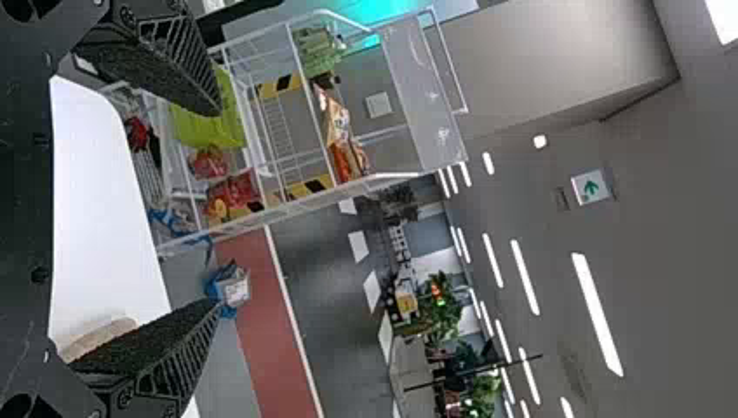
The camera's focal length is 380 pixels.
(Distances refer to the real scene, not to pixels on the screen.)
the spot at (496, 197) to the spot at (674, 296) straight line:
4.0 m
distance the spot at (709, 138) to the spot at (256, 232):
2.9 m
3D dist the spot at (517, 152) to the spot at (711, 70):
3.0 m
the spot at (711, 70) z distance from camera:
1.8 m
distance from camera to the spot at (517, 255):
6.2 m
